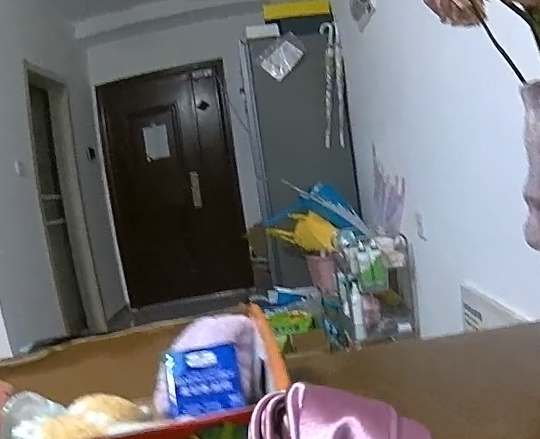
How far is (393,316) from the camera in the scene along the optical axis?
6.637 ft

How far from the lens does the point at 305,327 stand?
260.9 cm

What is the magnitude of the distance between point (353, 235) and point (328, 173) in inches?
30.67

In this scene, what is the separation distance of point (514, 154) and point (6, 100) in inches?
118.28

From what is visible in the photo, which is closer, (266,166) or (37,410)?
(37,410)

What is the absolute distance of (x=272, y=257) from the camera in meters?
3.042

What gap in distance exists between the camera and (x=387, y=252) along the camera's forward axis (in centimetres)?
194.7

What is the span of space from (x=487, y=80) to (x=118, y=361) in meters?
0.996

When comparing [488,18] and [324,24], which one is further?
[324,24]

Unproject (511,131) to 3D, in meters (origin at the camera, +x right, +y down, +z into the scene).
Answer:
(0.492, -0.207, 1.022)

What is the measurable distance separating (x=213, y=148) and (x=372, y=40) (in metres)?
2.840

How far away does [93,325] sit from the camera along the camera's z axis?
4025 mm

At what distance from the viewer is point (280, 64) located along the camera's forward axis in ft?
9.765

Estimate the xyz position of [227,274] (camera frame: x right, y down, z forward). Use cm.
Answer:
(-39.9, 50.2, 491.1)

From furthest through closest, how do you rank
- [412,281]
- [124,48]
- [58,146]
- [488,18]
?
[124,48]
[58,146]
[412,281]
[488,18]

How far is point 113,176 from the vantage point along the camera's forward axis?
4.810m

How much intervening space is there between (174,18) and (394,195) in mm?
3350

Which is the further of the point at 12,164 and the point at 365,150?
the point at 12,164

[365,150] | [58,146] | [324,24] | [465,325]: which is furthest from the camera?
[58,146]

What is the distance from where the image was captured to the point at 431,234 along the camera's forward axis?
168.6 cm

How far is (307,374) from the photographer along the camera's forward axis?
0.469 m

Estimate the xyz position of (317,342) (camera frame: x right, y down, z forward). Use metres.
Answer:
(0.203, 0.524, 2.202)

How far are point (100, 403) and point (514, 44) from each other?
3.192 ft
